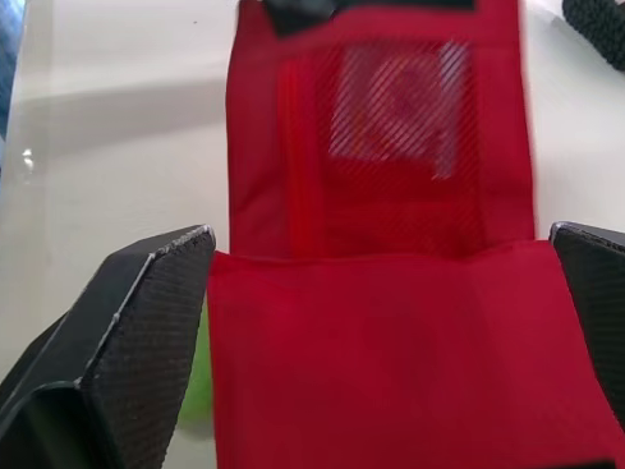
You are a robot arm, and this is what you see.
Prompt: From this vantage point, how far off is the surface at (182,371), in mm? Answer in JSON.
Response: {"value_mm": 84}

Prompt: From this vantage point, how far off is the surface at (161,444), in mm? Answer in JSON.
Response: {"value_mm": 75}

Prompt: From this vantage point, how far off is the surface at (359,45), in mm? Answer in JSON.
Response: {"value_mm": 273}

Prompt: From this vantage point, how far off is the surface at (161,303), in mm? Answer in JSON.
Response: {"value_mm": 76}

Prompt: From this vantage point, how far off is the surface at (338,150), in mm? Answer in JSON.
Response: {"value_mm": 279}

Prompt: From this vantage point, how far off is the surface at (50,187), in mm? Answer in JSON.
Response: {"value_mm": 344}

